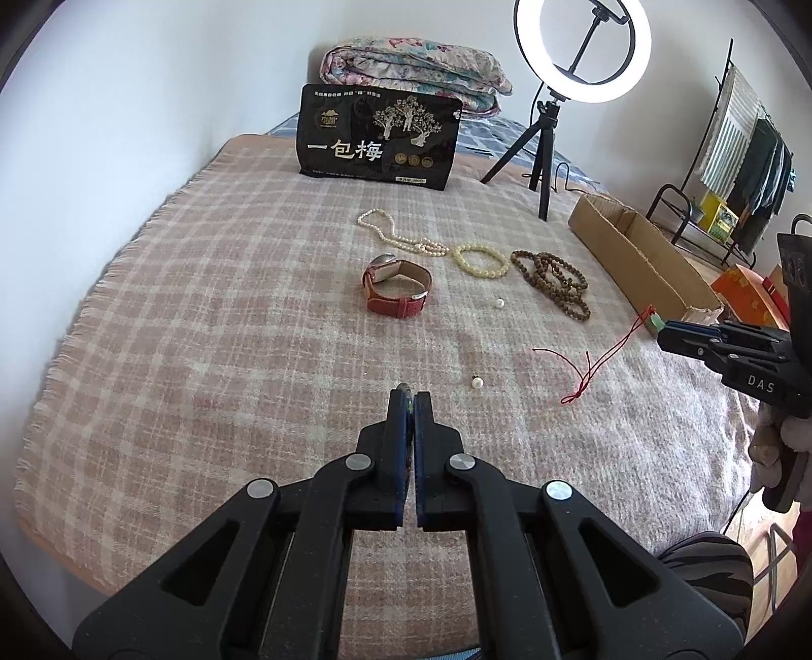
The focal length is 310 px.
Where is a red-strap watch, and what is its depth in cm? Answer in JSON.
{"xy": [384, 266], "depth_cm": 27.4}
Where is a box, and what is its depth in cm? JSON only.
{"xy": [647, 266], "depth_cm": 29.5}
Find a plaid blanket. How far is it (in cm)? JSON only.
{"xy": [227, 354], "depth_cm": 20.9}
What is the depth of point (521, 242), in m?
0.39
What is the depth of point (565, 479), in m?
0.18
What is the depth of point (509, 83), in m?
0.93
